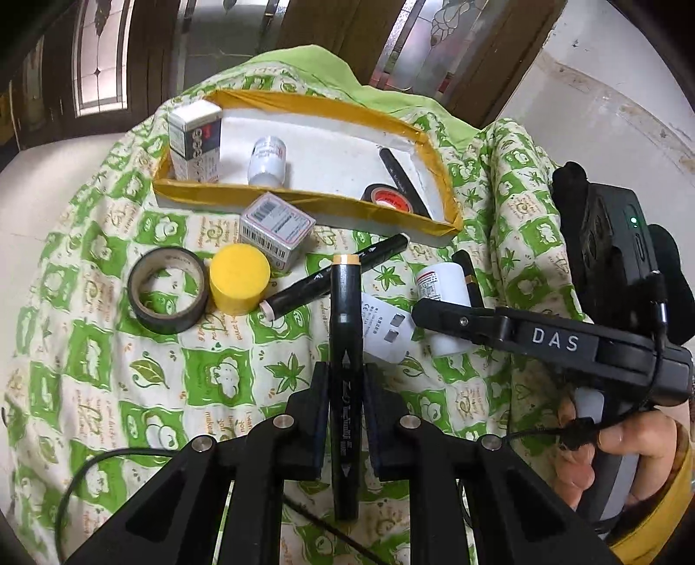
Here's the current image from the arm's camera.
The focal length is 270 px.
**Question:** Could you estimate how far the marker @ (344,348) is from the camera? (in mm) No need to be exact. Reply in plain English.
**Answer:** I'd say 109 millimeters.

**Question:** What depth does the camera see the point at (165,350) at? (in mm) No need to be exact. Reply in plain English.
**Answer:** Maybe 137 millimeters.

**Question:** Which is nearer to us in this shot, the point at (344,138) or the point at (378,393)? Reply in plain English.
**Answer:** The point at (378,393) is nearer.

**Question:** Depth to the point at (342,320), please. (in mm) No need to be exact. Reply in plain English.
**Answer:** 109 millimeters or so.

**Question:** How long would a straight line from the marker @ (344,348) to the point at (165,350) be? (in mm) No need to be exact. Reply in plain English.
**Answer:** Best guess: 115 millimeters.

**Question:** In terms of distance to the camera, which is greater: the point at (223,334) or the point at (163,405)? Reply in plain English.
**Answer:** The point at (223,334), it's more distant.

